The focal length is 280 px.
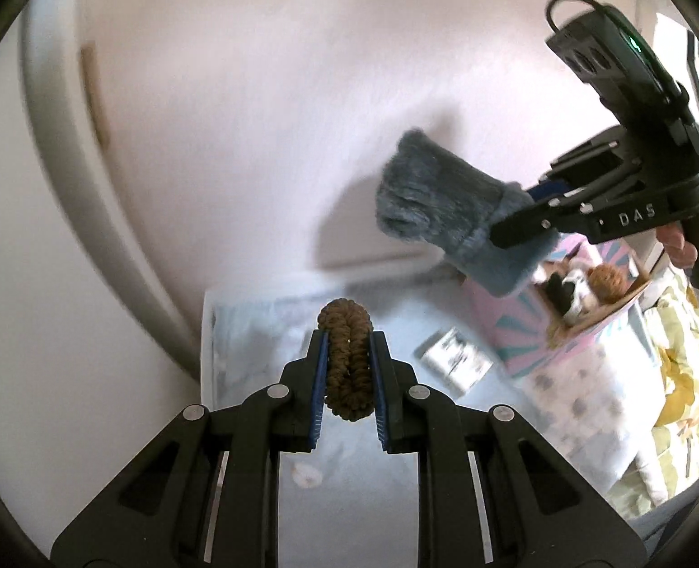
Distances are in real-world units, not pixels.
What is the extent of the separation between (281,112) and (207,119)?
5.9 centimetres

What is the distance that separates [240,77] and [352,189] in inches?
5.91

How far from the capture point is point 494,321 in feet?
0.972

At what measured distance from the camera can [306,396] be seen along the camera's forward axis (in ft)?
0.270

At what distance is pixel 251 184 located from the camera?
223 mm

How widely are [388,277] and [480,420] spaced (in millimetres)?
292

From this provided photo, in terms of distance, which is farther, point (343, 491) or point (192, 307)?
point (192, 307)

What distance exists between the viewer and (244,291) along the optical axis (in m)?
0.314

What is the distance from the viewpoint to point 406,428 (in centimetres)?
7.2

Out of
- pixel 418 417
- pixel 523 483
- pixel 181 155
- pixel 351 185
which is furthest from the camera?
pixel 351 185

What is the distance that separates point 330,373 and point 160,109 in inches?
8.58

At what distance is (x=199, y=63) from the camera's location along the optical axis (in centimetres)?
12.9

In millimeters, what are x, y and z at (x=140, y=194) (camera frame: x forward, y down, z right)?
(185, -78, -184)

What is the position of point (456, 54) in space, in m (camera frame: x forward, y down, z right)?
(0.171, -0.204, 0.096)

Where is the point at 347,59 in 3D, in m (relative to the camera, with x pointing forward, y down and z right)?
(0.162, -0.172, -0.001)

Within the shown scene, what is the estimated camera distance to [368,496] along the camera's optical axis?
220 mm

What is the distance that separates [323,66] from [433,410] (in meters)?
0.225

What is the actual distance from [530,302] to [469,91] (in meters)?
0.216

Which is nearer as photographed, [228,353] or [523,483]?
[523,483]

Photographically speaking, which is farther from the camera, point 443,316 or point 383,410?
point 443,316

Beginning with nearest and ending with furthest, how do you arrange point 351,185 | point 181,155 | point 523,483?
1. point 523,483
2. point 181,155
3. point 351,185

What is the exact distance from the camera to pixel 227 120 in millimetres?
173

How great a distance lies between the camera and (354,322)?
0.130 metres
